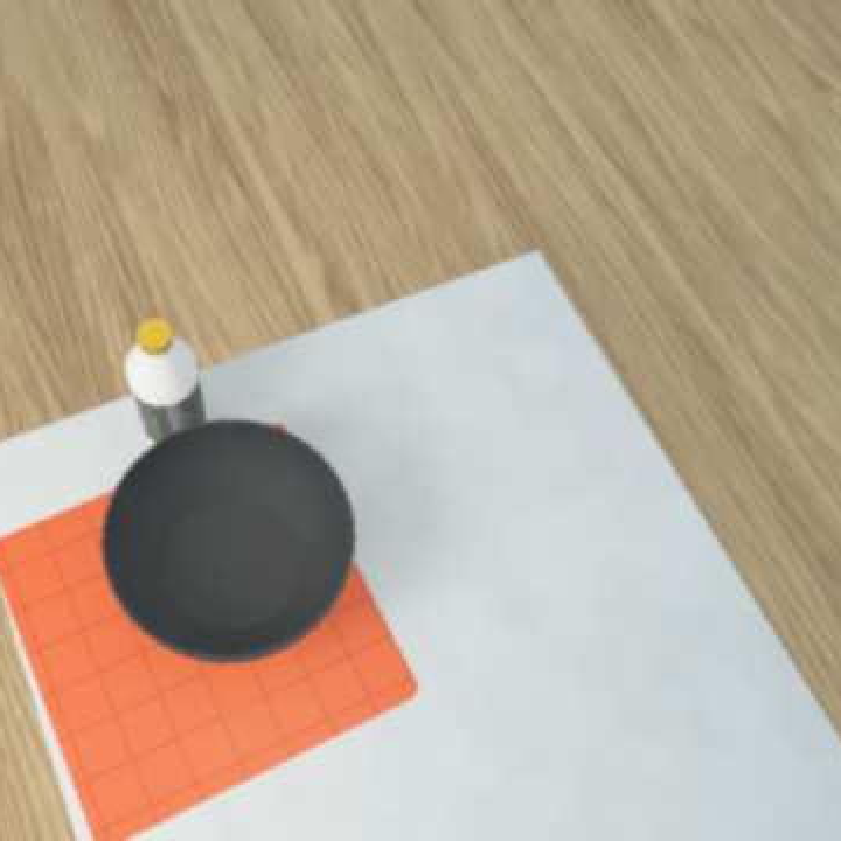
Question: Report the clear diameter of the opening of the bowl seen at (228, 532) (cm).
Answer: 21.9 centimetres

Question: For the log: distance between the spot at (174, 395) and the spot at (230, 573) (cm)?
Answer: 18.0 centimetres

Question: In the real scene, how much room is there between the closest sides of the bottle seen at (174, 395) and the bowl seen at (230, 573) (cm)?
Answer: 1.6 centimetres

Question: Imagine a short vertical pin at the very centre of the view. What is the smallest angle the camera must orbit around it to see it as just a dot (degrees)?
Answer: 27 degrees

